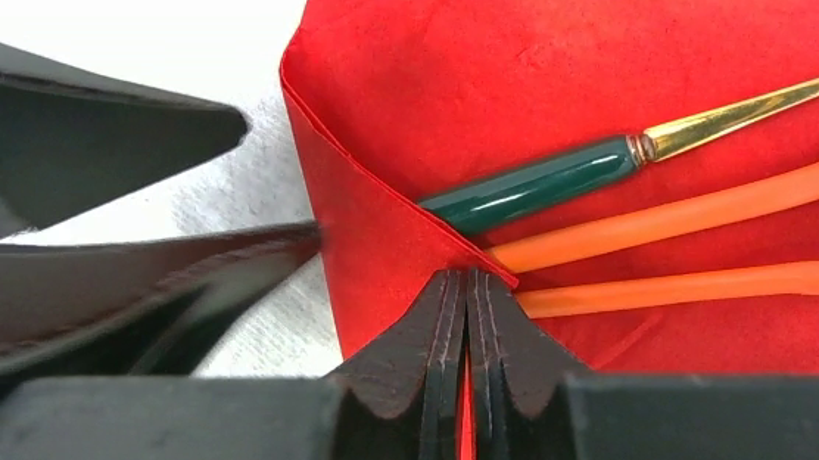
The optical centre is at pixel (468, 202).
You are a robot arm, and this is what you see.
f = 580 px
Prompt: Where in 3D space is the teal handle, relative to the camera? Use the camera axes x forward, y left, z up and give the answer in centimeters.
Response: 14.6, -0.5, 0.0

